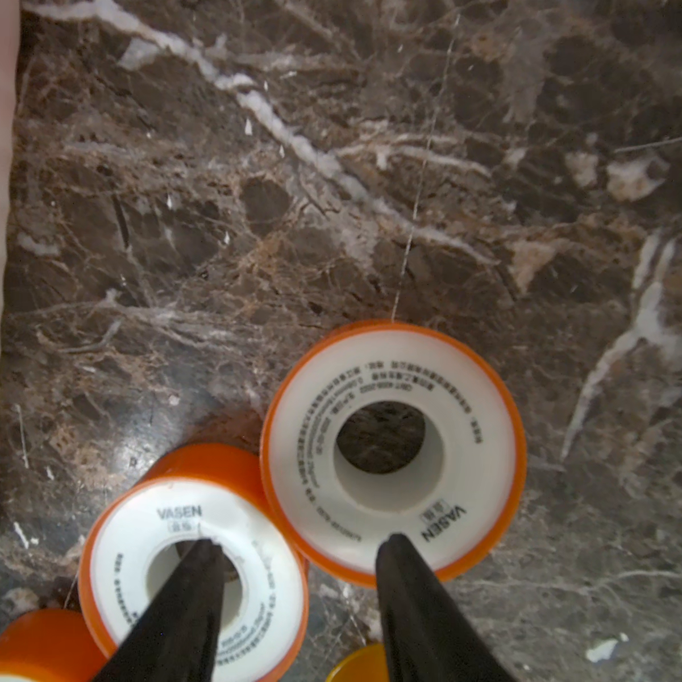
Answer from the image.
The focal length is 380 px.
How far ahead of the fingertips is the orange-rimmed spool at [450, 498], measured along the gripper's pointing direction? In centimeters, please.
About 1.8 centimeters.
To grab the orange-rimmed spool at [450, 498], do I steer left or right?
Right.
